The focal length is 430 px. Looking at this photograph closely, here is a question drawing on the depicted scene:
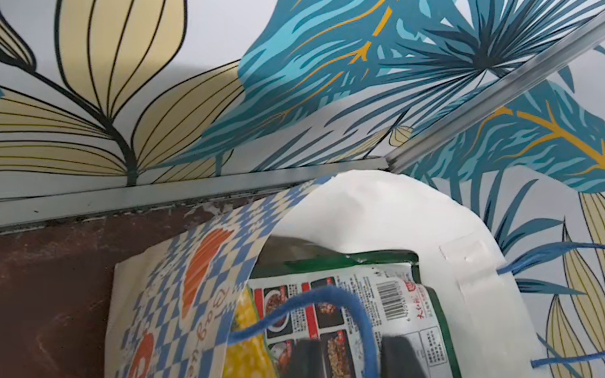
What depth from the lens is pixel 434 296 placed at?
0.411 meters

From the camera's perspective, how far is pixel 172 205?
0.513 meters

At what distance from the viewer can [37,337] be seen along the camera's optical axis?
0.389m

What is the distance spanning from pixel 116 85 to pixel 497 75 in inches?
23.31

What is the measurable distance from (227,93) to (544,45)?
529mm

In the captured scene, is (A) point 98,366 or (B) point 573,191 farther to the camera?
(B) point 573,191

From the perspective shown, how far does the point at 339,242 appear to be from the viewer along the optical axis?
44.2 centimetres

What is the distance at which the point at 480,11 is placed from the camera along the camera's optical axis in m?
0.443

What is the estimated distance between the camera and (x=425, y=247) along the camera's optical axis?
41.5 cm

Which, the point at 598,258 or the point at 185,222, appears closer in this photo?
the point at 185,222

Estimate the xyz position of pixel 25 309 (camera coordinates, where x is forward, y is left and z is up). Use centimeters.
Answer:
(39.1, 21.7, -8.5)

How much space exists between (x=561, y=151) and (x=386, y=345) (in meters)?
0.714

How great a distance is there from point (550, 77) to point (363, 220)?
0.487m

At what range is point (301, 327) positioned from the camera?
1.293 ft

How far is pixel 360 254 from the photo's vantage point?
0.436 m

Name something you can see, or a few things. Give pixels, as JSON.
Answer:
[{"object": "blue cord handle", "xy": [363, 320]}]

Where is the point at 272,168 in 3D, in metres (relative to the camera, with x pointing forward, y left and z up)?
(0.652, 0.042, 0.031)

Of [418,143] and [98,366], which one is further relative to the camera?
[418,143]
